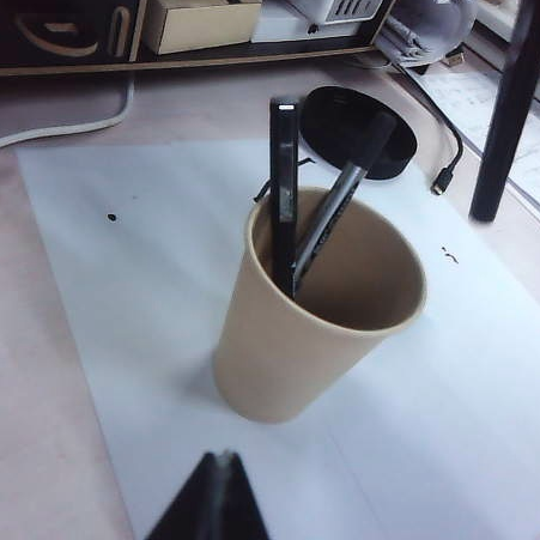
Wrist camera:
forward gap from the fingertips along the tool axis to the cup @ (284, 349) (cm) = 9.6
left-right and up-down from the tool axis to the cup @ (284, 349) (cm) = right by 1.1, down by 5.1
